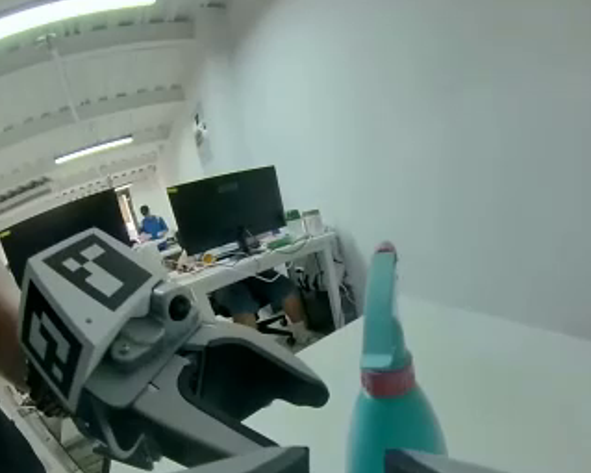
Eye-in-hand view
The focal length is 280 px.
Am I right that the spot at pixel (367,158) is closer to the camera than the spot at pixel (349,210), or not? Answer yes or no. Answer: yes
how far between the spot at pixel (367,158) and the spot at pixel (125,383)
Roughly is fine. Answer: 149 cm
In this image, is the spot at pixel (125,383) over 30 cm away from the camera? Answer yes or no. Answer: no
